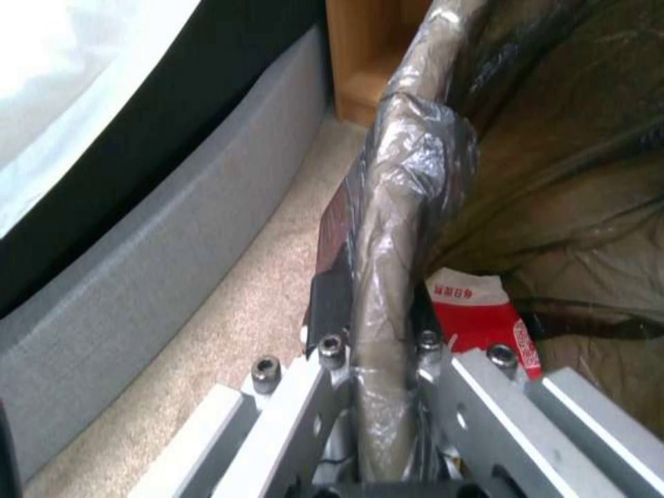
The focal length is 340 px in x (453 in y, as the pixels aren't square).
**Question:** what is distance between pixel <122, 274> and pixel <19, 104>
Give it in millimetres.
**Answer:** My estimate is 174 millimetres.

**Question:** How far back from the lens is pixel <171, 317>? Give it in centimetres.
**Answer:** Looks like 51.8 centimetres.

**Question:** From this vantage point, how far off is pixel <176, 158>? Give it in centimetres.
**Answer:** It's about 46.1 centimetres away.

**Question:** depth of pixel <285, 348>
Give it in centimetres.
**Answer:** Depth: 51.3 centimetres.

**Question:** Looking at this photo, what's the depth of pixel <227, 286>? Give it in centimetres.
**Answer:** Pixel <227, 286> sits about 57.7 centimetres away.

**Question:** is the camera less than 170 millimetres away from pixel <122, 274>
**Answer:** no

